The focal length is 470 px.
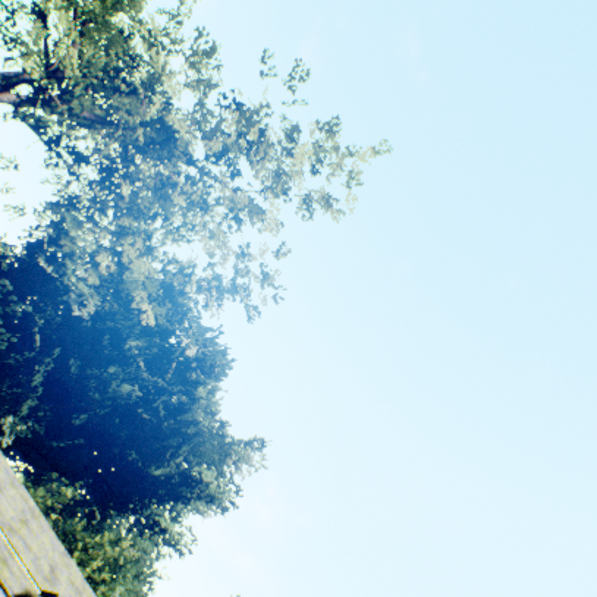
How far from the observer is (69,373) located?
46.1 m

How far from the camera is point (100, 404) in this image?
46674 mm

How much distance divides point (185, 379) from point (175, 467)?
9.57 metres

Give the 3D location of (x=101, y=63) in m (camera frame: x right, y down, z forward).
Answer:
(-5.82, -6.72, 13.76)

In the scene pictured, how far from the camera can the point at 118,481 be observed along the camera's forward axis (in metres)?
50.9

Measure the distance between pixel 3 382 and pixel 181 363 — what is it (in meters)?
17.2

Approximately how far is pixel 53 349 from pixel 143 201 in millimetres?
32990

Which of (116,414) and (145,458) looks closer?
(116,414)

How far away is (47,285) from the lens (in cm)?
4381

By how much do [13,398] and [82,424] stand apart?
24.7 feet

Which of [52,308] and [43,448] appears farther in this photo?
[43,448]

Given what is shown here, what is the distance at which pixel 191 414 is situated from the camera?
49.8 metres

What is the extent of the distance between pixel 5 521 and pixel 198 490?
3180 centimetres

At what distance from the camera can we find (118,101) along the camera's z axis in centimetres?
1968

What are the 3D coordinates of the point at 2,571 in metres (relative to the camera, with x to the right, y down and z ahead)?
(-9.67, 8.88, 13.57)

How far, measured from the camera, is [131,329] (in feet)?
147

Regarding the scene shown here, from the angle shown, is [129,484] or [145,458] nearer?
[129,484]

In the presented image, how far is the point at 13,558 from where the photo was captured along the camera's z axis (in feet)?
53.7

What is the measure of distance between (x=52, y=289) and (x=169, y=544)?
27720 millimetres

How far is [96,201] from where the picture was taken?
16.2 metres

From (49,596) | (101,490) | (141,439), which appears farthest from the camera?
(101,490)

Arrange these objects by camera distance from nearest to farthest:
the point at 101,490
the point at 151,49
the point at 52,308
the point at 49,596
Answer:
the point at 49,596, the point at 151,49, the point at 52,308, the point at 101,490

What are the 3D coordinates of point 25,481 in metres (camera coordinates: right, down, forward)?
(-43.43, 29.14, 67.76)
